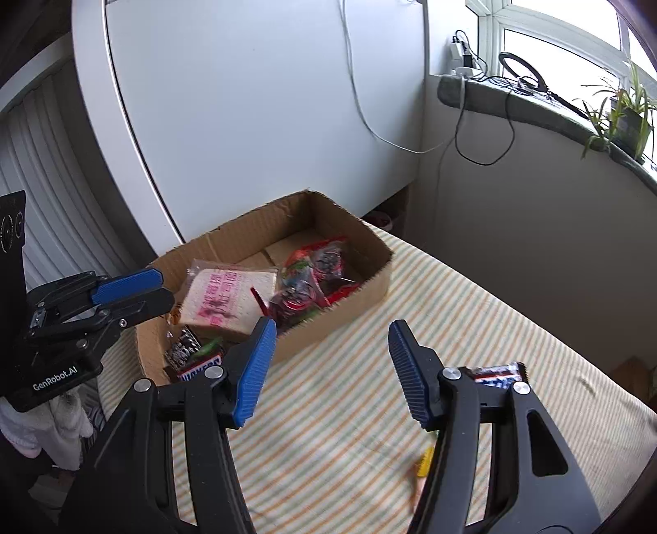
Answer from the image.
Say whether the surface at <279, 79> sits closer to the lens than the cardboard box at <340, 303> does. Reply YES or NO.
NO
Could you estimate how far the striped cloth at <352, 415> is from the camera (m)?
0.190 m
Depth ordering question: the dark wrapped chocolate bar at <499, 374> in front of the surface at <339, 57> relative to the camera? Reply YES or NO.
YES
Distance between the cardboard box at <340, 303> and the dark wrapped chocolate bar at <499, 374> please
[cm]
16.4 cm
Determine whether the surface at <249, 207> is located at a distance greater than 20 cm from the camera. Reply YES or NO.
YES
